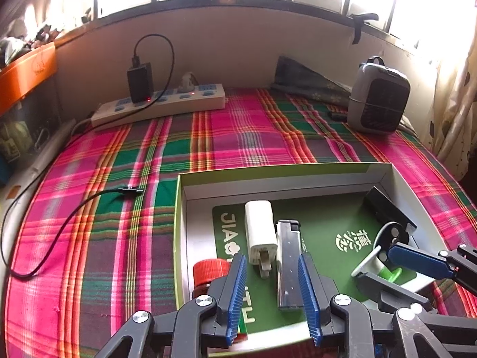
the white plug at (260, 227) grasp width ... 20 mm.
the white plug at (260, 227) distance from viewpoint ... 150 mm.
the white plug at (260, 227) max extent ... 58 mm.
